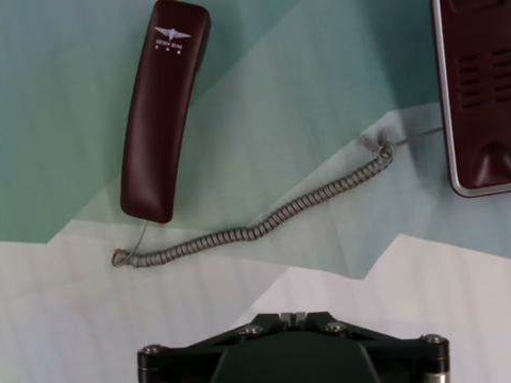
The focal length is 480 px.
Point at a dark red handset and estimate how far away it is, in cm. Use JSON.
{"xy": [176, 42], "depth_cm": 40.3}
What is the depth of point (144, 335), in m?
0.48
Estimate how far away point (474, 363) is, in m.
0.44
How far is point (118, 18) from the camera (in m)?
0.44
